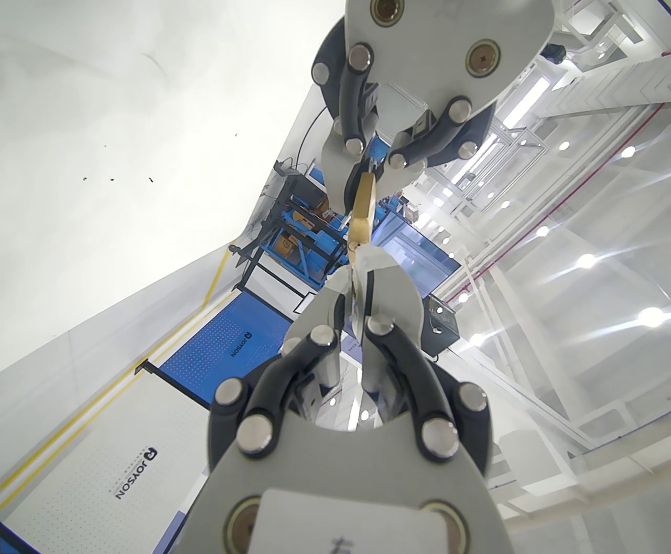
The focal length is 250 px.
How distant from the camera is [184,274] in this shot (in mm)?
2086

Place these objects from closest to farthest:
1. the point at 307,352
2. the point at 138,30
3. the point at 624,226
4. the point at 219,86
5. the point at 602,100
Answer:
the point at 307,352 → the point at 138,30 → the point at 219,86 → the point at 624,226 → the point at 602,100

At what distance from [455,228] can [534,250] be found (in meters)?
1.439

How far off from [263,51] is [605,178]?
18.389ft

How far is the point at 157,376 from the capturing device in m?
2.394

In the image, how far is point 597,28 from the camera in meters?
3.601

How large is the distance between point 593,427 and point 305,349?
4623mm

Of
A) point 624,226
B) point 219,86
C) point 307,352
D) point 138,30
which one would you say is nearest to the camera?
point 307,352

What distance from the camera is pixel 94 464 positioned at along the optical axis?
171.1cm

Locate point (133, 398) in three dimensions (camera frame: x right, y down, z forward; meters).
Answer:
(-1.945, 1.219, 2.169)

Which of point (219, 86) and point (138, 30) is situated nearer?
point (138, 30)

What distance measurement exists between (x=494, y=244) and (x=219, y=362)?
4955mm

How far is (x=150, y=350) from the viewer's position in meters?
2.496

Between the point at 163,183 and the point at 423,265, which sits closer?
the point at 163,183

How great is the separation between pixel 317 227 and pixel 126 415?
2463 mm

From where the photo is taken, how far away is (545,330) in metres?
3.683

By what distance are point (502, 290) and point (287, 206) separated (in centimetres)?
390.7

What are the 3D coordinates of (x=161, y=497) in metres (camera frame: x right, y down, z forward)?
(-1.469, 1.849, 1.811)

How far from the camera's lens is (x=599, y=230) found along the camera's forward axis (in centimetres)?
354.5

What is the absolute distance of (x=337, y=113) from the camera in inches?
4.66

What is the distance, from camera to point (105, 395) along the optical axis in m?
2.042

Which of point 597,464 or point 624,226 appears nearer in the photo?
point 597,464

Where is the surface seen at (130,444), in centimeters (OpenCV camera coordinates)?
(-180.0, 150.2, 193.2)
